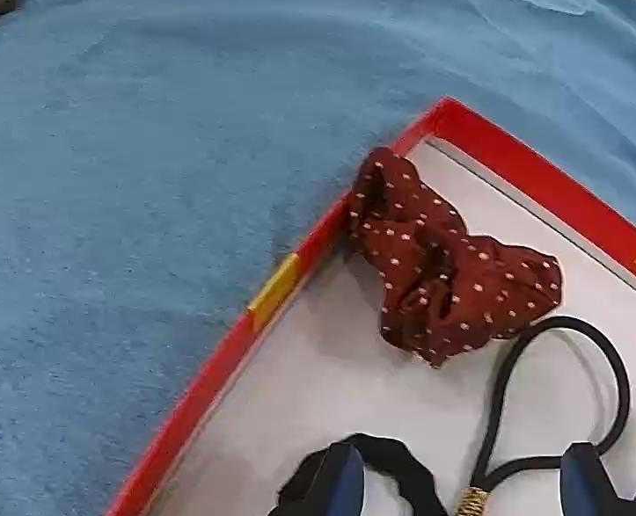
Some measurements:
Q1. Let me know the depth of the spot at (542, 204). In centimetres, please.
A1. I'd say 24.3 centimeters.

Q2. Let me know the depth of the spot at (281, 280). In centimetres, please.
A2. I'd say 16.5 centimeters.

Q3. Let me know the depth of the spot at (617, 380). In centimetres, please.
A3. I'd say 19.2 centimeters.

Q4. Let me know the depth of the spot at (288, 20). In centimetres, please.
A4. I'd say 27.8 centimeters.

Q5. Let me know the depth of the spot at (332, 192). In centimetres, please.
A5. I'd say 22.2 centimeters.

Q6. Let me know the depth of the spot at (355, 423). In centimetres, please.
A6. I'd say 16.9 centimeters.

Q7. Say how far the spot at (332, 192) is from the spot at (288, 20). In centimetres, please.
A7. Around 12.0 centimeters.

